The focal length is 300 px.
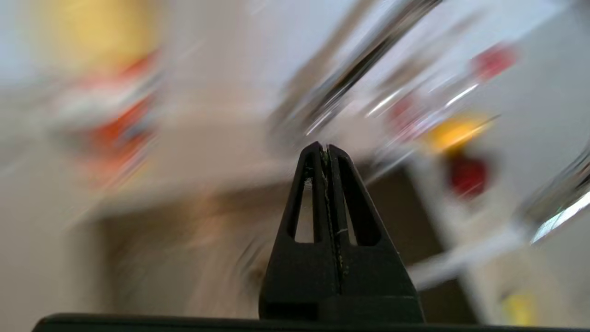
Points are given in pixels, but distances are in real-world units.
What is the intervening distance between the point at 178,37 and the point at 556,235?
628 mm

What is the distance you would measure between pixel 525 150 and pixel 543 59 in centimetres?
14.6

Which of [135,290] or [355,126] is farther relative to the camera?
[355,126]

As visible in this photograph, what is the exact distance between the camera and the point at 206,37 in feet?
0.932

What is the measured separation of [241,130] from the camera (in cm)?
41.3

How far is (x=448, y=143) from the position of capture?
0.535 metres

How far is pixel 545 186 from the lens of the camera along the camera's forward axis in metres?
0.490

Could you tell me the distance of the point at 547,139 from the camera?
477 mm

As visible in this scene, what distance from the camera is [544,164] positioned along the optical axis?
1.595ft

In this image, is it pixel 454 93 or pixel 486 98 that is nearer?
pixel 454 93

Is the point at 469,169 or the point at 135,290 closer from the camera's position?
the point at 135,290

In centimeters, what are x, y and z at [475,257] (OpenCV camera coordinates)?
(32.4, 16.3, 53.6)

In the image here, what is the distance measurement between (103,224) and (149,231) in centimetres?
4.8

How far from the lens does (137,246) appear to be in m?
0.343

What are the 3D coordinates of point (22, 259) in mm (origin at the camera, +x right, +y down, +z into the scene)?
(-266, 89, 285)

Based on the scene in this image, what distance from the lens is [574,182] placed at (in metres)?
0.458

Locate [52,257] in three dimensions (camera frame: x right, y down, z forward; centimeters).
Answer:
(-24.6, 9.1, 29.6)

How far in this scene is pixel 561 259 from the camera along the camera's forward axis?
1.611 ft

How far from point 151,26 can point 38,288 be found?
0.873 ft

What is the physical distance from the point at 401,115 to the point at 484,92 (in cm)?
22.8

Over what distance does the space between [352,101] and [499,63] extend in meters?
0.211
